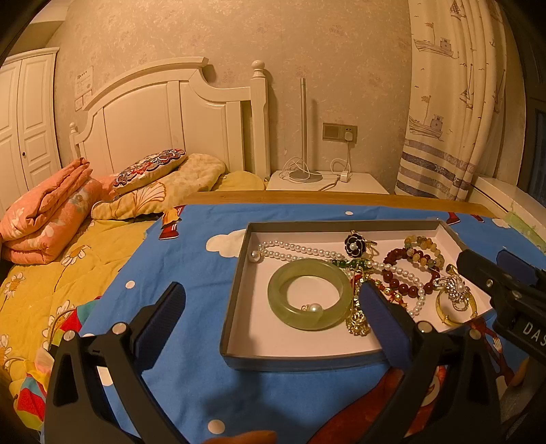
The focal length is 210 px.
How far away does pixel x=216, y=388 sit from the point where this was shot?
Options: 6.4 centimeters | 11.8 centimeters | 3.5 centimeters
11.8 centimeters

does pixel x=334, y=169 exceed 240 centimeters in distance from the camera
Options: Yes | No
No

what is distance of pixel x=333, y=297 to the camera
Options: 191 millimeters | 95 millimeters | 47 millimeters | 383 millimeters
191 millimeters

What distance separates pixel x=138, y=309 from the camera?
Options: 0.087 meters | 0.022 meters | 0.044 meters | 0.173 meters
0.173 meters

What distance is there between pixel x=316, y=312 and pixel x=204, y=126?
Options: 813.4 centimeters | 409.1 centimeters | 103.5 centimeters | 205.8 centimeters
103.5 centimeters

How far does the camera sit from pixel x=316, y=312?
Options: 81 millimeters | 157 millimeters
157 millimeters

